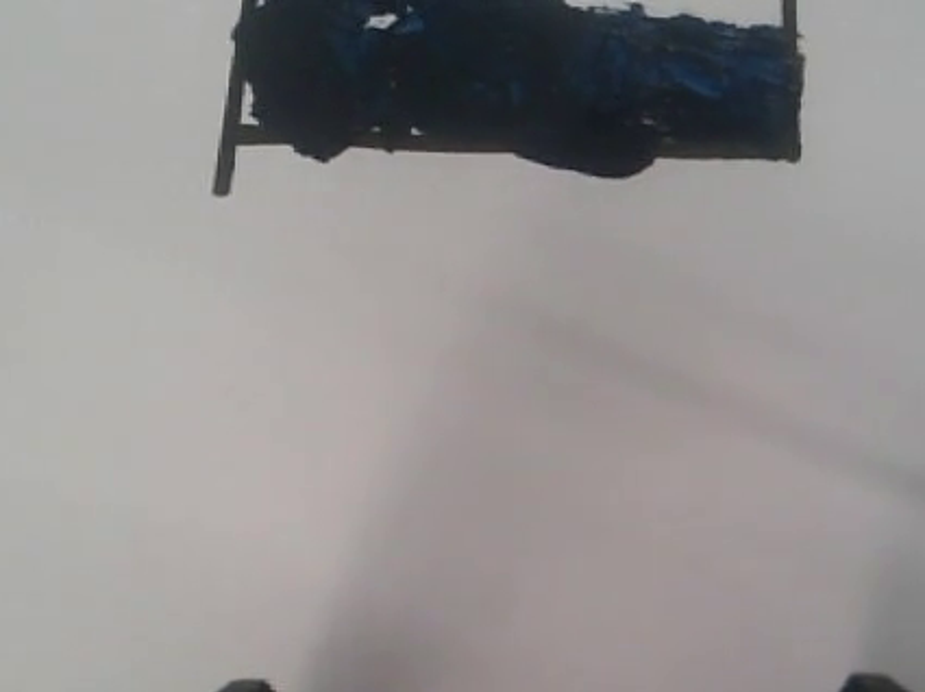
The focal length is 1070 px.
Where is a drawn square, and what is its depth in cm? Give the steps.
Position in the image: (516, 79)
Endpoints: (227, 97), (802, 97)
Size in the image = 802 - 227 = 575 px
Physical size ≈ 8.4 cm
Distance = focal length * physical size / size in the image = 1070 * 8.4 / 575 = 15.6 cm
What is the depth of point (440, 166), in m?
0.154
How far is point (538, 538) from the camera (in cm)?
13.8
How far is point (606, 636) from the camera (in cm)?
13.4
